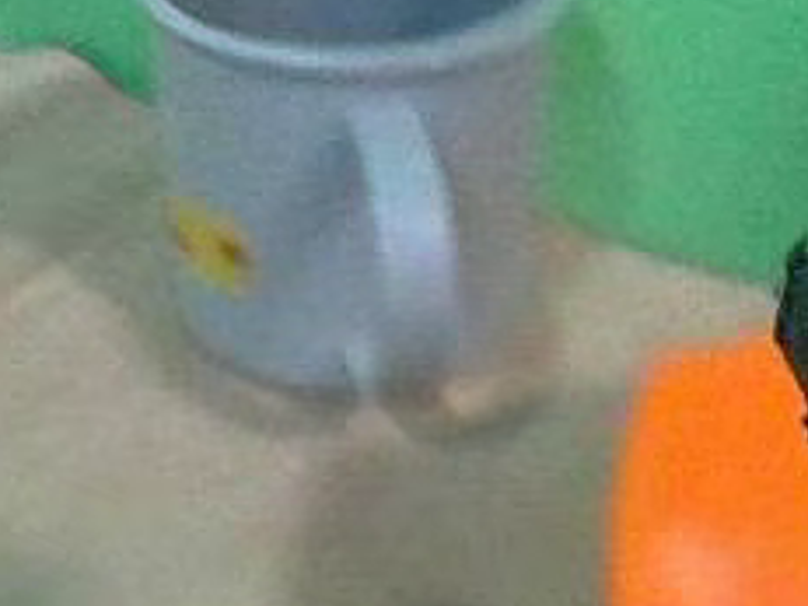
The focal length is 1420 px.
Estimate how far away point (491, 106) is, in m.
0.255
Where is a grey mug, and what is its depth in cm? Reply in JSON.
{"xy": [362, 134], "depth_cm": 24.5}
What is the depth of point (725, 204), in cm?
30.7
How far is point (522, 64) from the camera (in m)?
0.259
